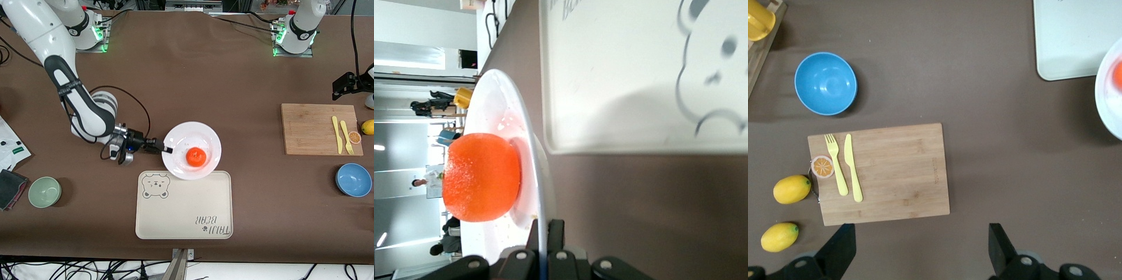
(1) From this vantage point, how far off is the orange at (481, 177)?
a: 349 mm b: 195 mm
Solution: b
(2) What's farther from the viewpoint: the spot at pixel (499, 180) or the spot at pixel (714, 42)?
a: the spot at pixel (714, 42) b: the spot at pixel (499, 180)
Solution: b
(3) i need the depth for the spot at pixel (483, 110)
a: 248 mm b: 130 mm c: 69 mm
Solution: a
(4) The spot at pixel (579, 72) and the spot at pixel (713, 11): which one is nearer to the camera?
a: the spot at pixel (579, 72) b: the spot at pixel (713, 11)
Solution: b
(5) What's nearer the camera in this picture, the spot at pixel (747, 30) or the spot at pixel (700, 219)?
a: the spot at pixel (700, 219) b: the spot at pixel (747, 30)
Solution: b
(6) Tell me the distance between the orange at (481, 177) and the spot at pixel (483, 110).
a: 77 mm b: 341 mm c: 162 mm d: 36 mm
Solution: a
